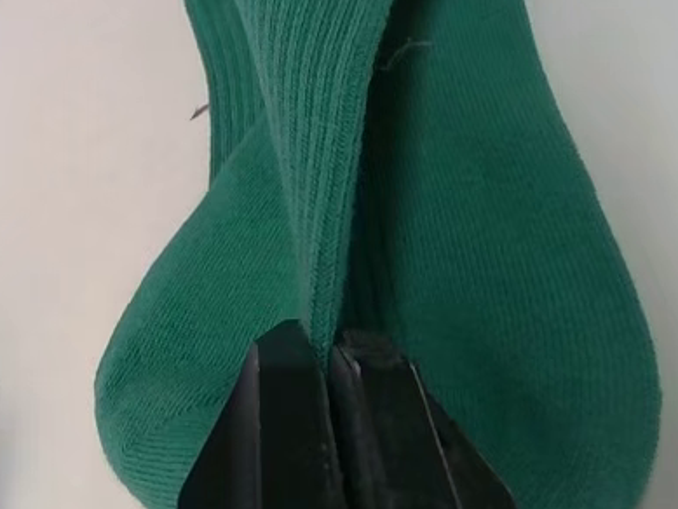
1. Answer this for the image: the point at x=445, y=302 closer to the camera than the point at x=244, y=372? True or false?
False
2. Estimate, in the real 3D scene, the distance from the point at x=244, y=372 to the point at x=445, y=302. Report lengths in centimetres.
4.9 centimeters
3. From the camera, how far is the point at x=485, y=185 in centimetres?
12.7 centimeters
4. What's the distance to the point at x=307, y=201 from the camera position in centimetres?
10.9 centimeters
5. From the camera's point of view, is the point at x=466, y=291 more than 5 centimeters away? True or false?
True
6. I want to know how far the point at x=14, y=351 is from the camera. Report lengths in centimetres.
16.3 centimeters
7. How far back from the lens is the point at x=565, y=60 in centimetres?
14.2 centimeters
